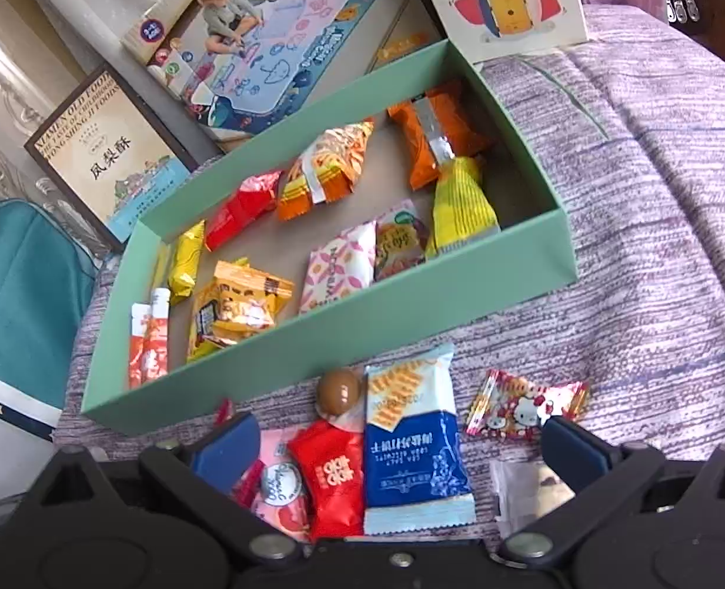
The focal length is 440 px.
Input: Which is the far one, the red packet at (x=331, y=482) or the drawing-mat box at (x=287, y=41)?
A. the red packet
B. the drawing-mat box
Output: B.
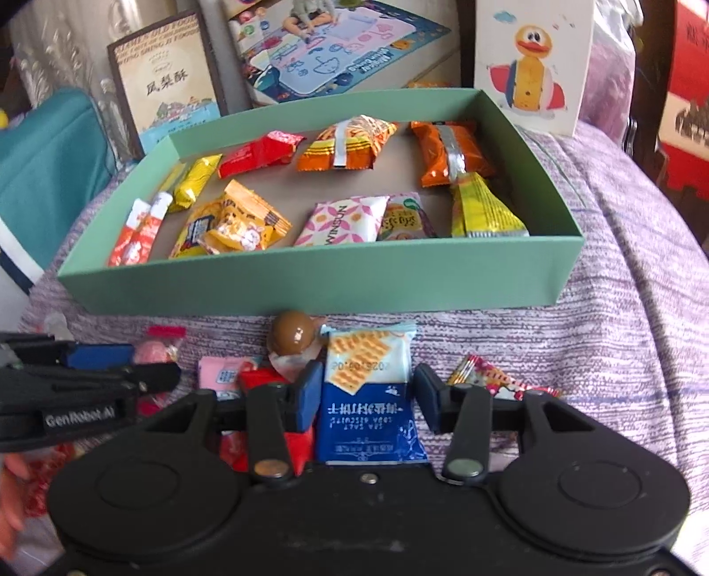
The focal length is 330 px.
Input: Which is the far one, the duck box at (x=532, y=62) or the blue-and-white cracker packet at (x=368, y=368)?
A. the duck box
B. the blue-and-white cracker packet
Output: A.
